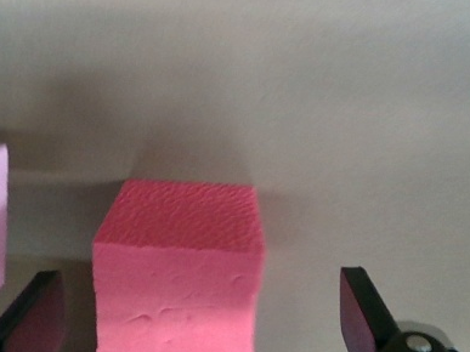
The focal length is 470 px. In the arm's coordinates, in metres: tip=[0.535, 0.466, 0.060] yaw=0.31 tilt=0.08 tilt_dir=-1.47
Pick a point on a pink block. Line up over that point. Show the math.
Pink block: pixel (177, 247)
Going straight down, the gripper lands at: (202, 277)
Offset right in the image ≈ -0.009 m
Offset up in the image ≈ 0.012 m
Image right, in the arm's axes = (cos(yaw), sin(yaw)) = (cos(0.31), sin(0.31)) = (0.952, 0.305)
Image up, in the arm's axes = (-sin(yaw), cos(yaw)) = (-0.305, 0.952)
Move = offset right × image right + offset up × image up = -0.009 × (0.952, 0.305) + 0.012 × (-0.305, 0.952) = (-0.012, 0.009) m
Target = tip + move = (0.535, 0.466) + (-0.012, 0.009) = (0.523, 0.475) m
Length of the move = √((-0.012)² + 0.009²) = 0.015 m
Lined up to begin with (within 0.02 m)? 0.015 < 0.02, so yes
